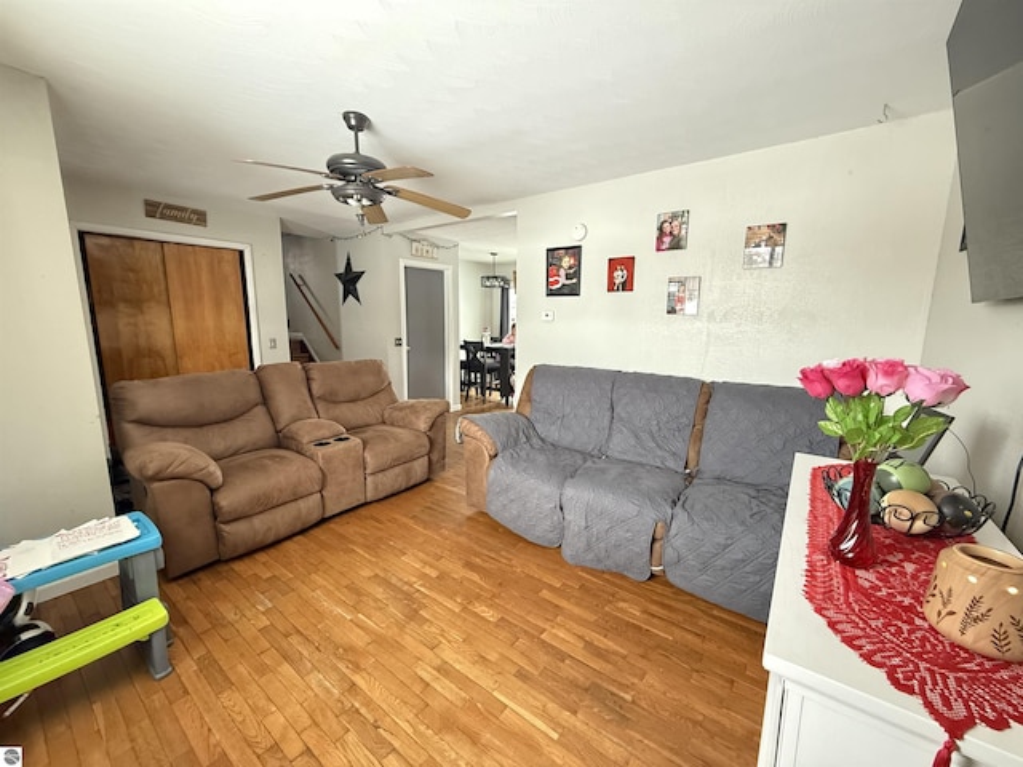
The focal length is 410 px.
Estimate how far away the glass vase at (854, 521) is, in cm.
87.7
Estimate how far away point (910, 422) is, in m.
0.87
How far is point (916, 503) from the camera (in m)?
0.94
